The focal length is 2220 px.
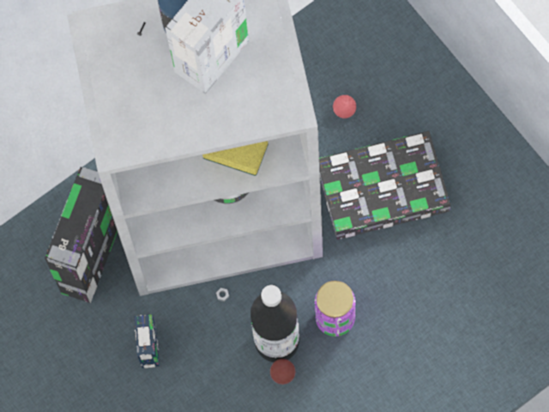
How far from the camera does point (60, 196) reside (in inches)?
152.99

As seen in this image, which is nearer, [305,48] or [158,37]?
[158,37]

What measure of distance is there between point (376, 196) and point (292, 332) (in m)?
0.319

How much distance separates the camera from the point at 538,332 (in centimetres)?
378.5

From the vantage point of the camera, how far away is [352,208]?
3.817 m

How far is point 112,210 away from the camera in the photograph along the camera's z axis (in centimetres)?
336.2

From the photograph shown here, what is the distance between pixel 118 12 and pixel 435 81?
2.764ft

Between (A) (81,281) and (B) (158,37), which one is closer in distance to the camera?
(B) (158,37)

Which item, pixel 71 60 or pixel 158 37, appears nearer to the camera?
pixel 158 37

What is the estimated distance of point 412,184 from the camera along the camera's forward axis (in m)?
3.827

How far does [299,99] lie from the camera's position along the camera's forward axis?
321.3cm

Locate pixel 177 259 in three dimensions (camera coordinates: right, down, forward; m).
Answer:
(-0.168, 0.092, 3.828)

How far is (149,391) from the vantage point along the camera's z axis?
12.386 feet

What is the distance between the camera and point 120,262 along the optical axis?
3.846m

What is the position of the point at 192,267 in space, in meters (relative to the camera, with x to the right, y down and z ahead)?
(-0.141, 0.106, 3.823)

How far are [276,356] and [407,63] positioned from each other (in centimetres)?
59.1

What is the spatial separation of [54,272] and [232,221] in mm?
320
